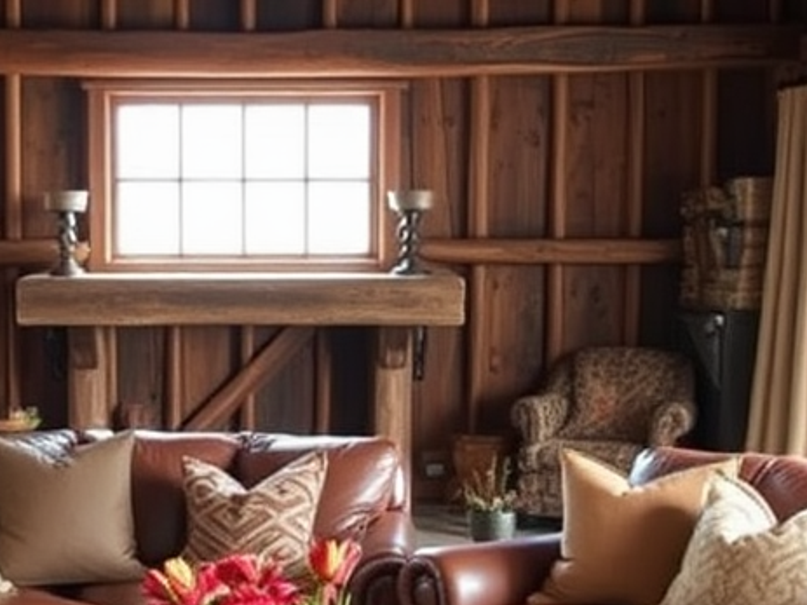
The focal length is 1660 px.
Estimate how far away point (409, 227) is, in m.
7.391
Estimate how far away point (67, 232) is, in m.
7.434
